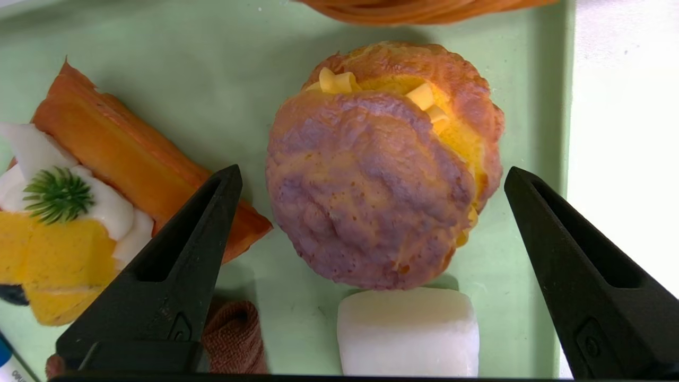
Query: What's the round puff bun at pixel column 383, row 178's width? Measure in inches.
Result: 2.5 inches.
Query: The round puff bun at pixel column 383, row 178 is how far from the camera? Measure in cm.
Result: 8.2 centimetres.
